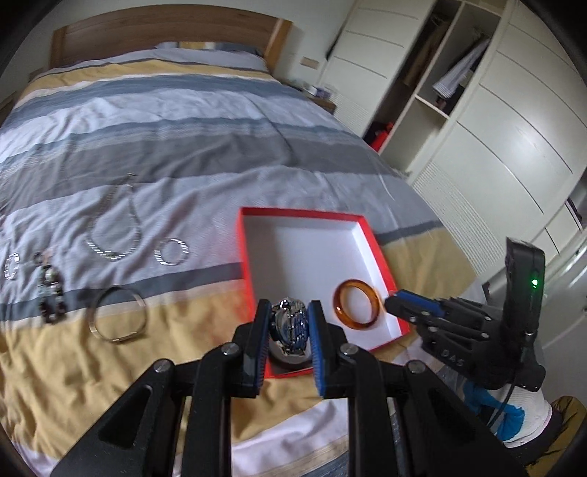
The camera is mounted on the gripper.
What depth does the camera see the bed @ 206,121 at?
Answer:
47.7 cm
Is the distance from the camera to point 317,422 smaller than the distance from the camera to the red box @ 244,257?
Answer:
yes
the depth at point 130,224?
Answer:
25.1 cm
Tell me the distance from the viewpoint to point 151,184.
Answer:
30.2 cm
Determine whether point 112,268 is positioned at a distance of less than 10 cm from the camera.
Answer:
no
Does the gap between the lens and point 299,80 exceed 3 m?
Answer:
no
